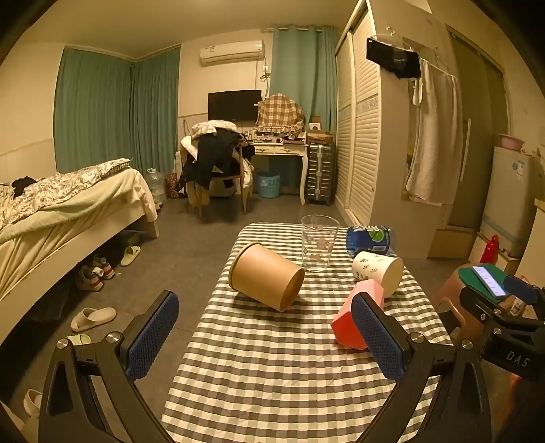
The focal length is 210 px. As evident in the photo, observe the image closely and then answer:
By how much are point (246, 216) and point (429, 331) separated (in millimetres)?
1877

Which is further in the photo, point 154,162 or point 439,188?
point 154,162

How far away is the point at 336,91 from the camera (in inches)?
81.83

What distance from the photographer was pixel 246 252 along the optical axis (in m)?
0.299

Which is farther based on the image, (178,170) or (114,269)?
(178,170)

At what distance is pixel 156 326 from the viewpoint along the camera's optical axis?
0.081 metres

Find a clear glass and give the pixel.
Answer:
(319, 242)

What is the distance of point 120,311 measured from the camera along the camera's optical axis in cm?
83.4

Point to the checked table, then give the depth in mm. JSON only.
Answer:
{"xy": [273, 368], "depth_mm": 207}

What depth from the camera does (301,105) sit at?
88.68 inches

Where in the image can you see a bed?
[68, 211]

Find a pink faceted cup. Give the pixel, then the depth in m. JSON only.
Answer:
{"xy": [347, 322], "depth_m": 0.219}

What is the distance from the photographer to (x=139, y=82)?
90.22 inches

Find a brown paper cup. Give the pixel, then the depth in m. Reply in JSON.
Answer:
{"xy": [266, 281], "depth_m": 0.273}

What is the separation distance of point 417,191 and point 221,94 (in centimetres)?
250.4

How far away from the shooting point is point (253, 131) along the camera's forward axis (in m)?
2.308

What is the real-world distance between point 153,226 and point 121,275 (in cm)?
54.5

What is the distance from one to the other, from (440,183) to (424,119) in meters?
0.438

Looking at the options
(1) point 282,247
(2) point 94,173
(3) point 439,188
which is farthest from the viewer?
(3) point 439,188

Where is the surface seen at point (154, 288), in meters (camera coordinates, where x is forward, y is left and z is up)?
(1.032, 0.617, -0.310)

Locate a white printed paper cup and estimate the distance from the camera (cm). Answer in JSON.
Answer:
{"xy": [378, 269], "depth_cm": 29.3}

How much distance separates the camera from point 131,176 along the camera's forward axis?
1.159 m

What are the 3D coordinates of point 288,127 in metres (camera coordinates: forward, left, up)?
(2.249, -0.284, 1.249)
